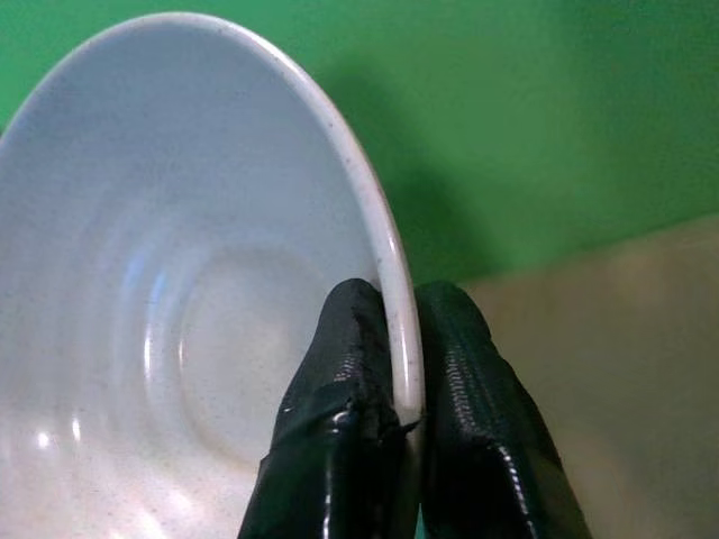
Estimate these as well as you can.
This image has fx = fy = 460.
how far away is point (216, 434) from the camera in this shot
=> 5.7 in
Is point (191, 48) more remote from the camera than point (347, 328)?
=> yes
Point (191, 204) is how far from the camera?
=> 5.7 in
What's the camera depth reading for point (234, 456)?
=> 5.7 in
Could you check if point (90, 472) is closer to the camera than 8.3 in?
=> yes
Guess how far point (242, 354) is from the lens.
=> 5.5 in
